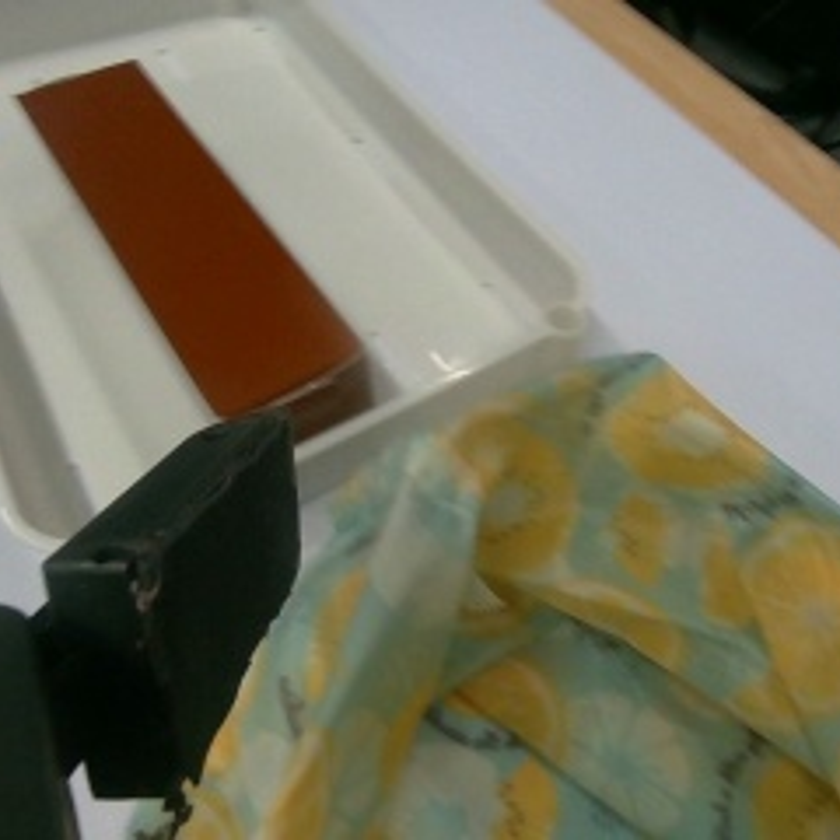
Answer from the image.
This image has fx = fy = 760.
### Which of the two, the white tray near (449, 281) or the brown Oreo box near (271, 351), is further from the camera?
The white tray, by depth.

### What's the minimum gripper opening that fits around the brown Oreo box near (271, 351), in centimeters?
4.6 cm wide.

